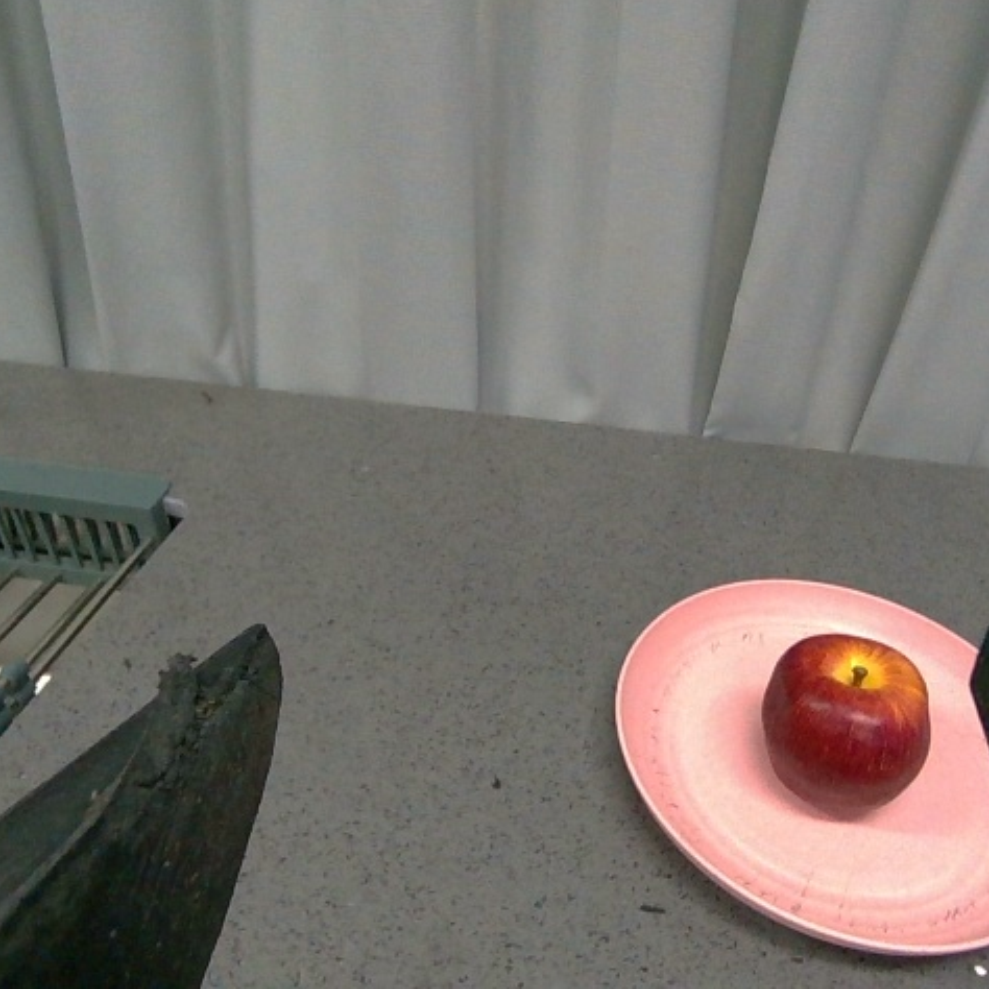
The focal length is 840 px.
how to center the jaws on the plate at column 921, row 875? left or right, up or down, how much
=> 6.5 inches to the right, then 10.7 inches down.
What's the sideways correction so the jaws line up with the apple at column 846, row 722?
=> 4.9 inches to the right.
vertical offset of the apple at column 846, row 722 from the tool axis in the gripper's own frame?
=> 7.9 inches down.
